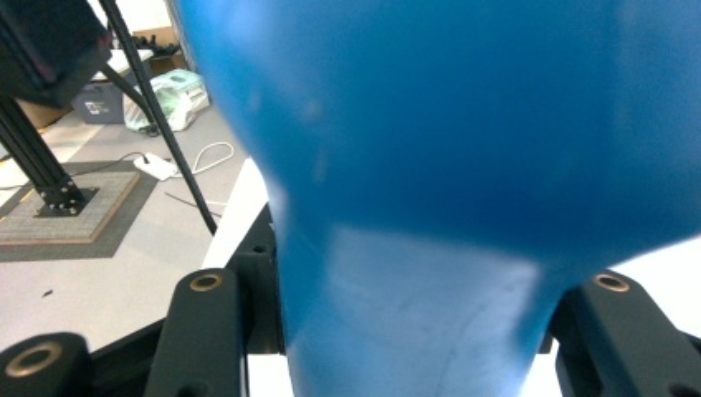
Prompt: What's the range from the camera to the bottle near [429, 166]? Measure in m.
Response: 0.043 m

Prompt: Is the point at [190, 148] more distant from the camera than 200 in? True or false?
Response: false

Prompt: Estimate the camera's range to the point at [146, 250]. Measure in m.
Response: 1.299 m

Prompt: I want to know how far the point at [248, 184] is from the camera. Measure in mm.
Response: 474 mm

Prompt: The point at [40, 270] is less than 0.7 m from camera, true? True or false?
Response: false

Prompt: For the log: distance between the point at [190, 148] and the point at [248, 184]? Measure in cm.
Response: 152.7 cm

